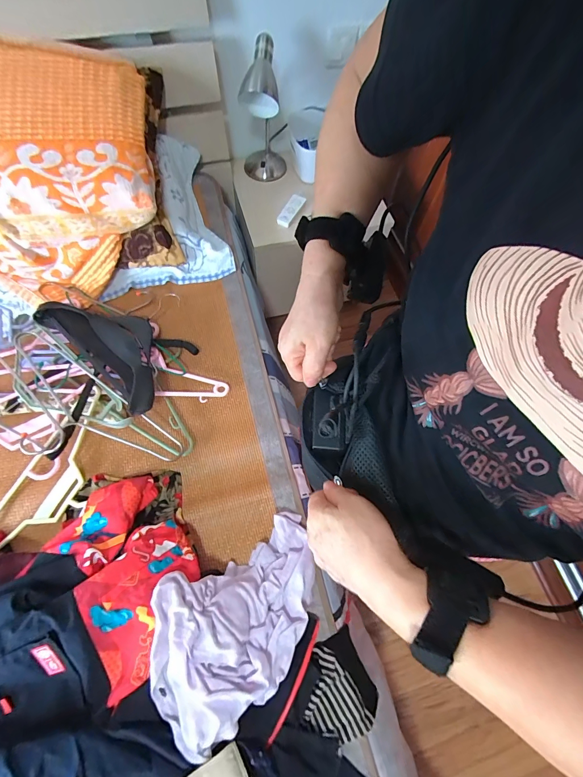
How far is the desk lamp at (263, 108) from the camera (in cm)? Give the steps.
Edge pixels: (258, 35), (273, 182)
Physical size ≈ 43.1 cm
Size in the image = √((273 − 258)² + (182 − 35)²) = 148 px
Focal length ≈ 340 px
Depth = focal length × physical size ÷ size in the image = 340 × 43.1 ÷ 148 = 99.0 cm
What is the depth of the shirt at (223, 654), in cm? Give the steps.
Edge pixels: (295, 514), (194, 764)
Physical size ≈ 43.1 cm
Size in the image = √((295 − 194)² + (764 − 514)²) = 270 px
Depth = focal length × physical size ÷ size in the image = 340 × 43.1 ÷ 270 = 54.3 cm
